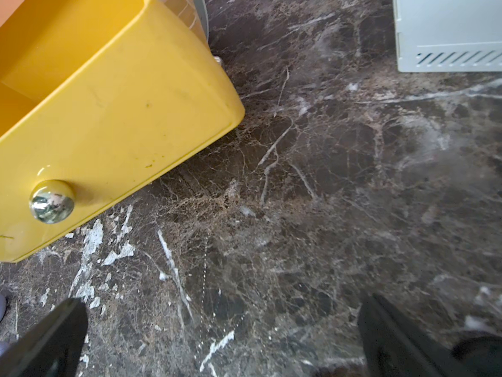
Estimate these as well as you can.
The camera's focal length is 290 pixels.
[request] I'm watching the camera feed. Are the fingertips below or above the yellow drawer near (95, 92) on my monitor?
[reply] below
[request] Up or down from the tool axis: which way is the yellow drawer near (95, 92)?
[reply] up
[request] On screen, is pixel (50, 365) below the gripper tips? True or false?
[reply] true
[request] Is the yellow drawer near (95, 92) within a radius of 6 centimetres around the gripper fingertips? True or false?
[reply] false
